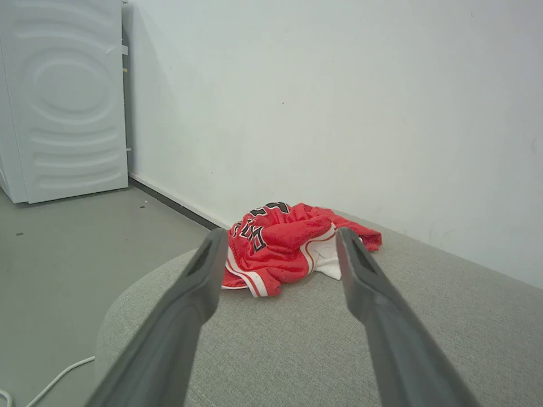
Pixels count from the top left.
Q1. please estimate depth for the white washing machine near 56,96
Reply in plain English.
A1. Looks like 1151 mm.

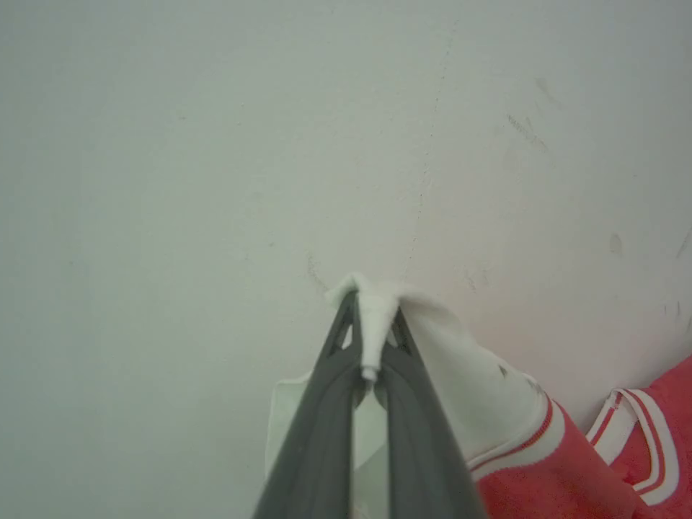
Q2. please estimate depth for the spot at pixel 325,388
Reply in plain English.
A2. Looks like 71 mm.

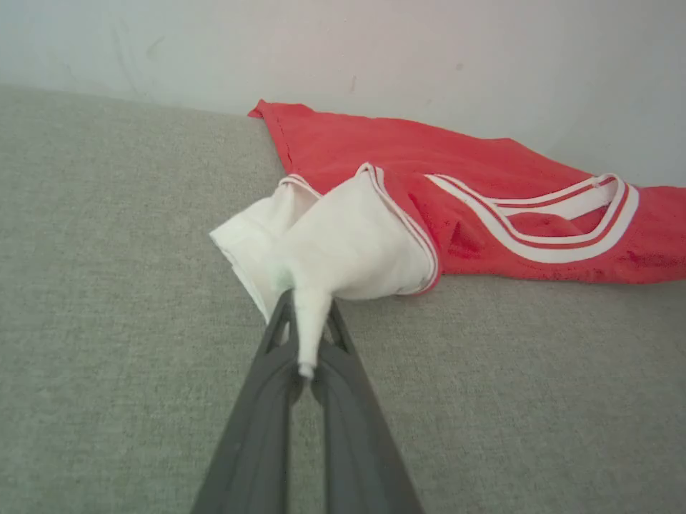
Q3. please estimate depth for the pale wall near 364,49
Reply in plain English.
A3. Looks like 403 mm.

